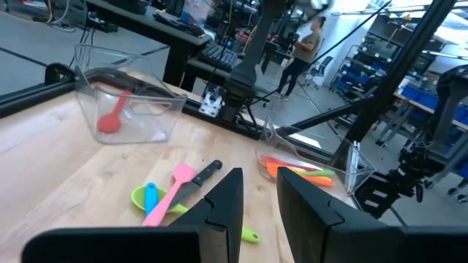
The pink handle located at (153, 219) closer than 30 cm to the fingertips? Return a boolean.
true
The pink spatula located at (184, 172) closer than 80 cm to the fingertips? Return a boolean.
true
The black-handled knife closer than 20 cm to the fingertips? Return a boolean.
false
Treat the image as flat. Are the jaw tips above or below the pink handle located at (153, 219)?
above
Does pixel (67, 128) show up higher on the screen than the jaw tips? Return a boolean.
true
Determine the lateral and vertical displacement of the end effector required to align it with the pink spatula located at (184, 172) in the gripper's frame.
left: 10.5 cm / down: 15.9 cm
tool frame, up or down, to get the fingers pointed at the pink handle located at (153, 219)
down
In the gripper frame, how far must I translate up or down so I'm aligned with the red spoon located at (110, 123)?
down: 6.9 cm
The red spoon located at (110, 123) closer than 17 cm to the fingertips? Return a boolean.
false
